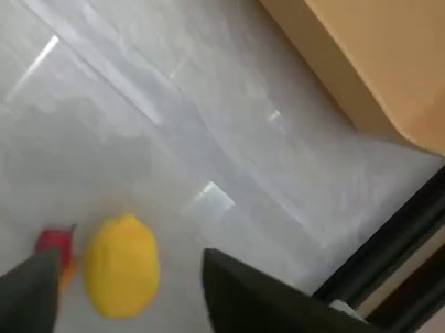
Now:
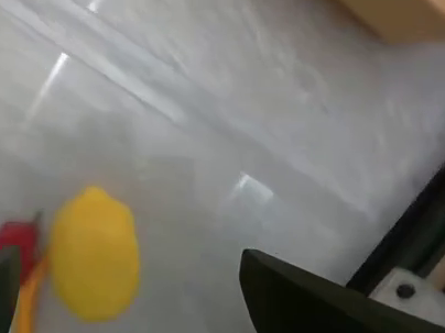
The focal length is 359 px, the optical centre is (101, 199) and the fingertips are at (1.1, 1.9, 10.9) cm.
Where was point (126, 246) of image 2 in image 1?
[151, 264]
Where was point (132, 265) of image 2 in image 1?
[154, 279]
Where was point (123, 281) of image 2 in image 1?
[144, 291]
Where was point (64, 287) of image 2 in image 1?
[96, 290]
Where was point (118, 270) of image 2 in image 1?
[142, 282]
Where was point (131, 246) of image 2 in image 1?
[155, 265]
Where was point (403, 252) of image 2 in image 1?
[345, 287]
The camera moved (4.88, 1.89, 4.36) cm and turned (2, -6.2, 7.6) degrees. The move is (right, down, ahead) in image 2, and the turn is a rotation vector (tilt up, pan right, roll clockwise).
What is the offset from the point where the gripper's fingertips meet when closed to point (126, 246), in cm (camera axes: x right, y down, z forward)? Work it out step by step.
Match in image 1: (151, 264)
Lens distortion: small
With the camera's turn undone = (151, 264) rotated by (-2, 6.2, -7.6) degrees = (201, 269)
Shift in x = 201 − 126 = 75 px
Pixels from centre = 201 − 101 = 100 px
Depth = (focal length × move right − pixels from centre × move ahead) ÷ shift = (359 × 4.88 − 100 × 4.36) ÷ 75 = (1751.92 − 436) ÷ 75 = 1315.92 ÷ 75 = 17.5 cm
Right of the camera = (x − centre x) × depth ÷ focal length = (126 − 101) × 17.5 ÷ 359 = 1.2 cm
Down from the camera = (y − centre y) × depth ÷ focal length = (246 − 199) × 17.5 ÷ 359 = 2.3 cm
From the fingertips = (right, down, depth) − fingertips = (1.2, 2.3, 17.5) − (1.1, 1.9, 10.9) = (0.1, 0.4, 6.6) cm
Between the fingers? no
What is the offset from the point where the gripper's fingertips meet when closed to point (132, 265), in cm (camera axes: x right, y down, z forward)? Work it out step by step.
Match in image 1: (154, 279)
Lens distortion: small
With the camera's turn undone = (154, 279) rotated by (-2, 6.2, -7.6) degrees = (206, 284)
Shift in x = 206 − 132 = 74 px
Pixels from centre = 206 − 101 = 105 px
Depth = (focal length × move right − pixels from centre × move ahead) ÷ shift = (359 × 4.88 − 105 × 4.36) ÷ 74 = (1751.92 − 457.8) ÷ 74 = 1294.12 ÷ 74 = 17.5 cm
Right of the camera = (x − centre x) × depth ÷ focal length = (132 − 101) × 17.5 ÷ 359 = 1.5 cm
Down from the camera = (y − centre y) × depth ÷ focal length = (265 − 199) × 17.5 ÷ 359 = 3.2 cm
From the fingertips = (right, down, depth) − fingertips = (1.5, 3.2, 17.5) − (1.1, 1.9, 10.9) = (0.4, 1.3, 6.6) cm
Between the fingers? no
